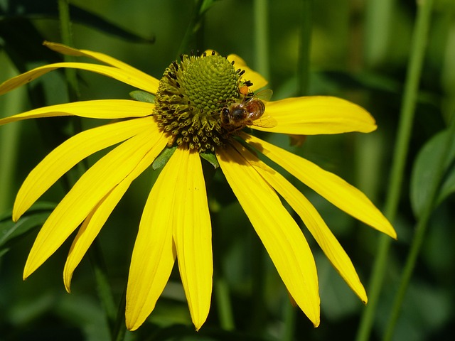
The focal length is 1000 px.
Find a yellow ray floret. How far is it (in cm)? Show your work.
Position in the image: (275, 231)
Opposite edges: (227, 145), (318, 325)
Span in the image = √((318 - 227)² + (325 - 145)²) = 202 px
Physical span ≈ 4.2 cm
Distance from the camera = focal length × physical span / span in the image = 1000 × 4.2 / 202 = 20.8 cm
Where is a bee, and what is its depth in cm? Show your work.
Position in the image: (247, 112)
Opposite edges: (221, 121), (271, 96)
Span in the image = √((271 - 221)² + (121 - 96)²) = 56 px
Physical span ≈ 1.3 cm
Distance from the camera = focal length × physical span / span in the image = 1000 × 1.3 / 56 = 23.2 cm
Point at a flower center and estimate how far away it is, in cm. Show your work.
Position in the image: (197, 100)
Opposite edges: (180, 145), (213, 54)
Span in the image = √((213 - 180)² + (145 - 54)²) = 97 px
Physical span ≈ 2.2 cm
Distance from the camera = focal length × physical span / span in the image = 1000 × 2.2 / 97 = 22.7 cm
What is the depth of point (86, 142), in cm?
21.2
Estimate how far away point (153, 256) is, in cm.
19.6
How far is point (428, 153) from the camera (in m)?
0.25
